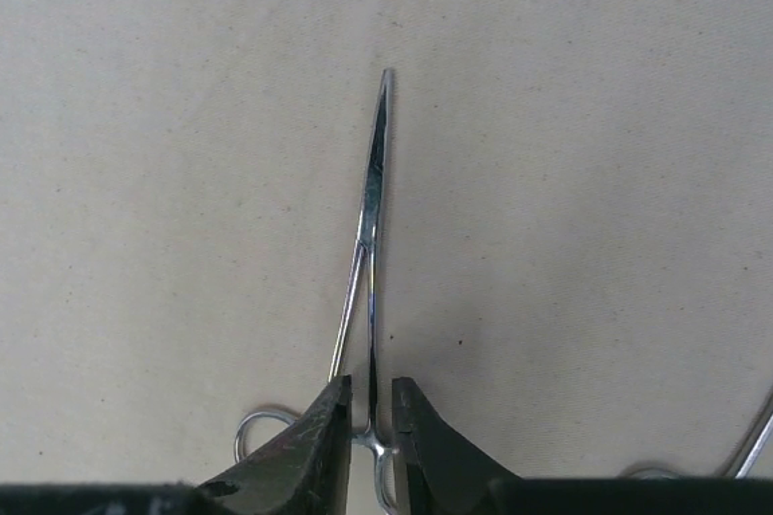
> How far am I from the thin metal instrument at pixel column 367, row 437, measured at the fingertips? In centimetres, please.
About 1.8 cm straight-line.
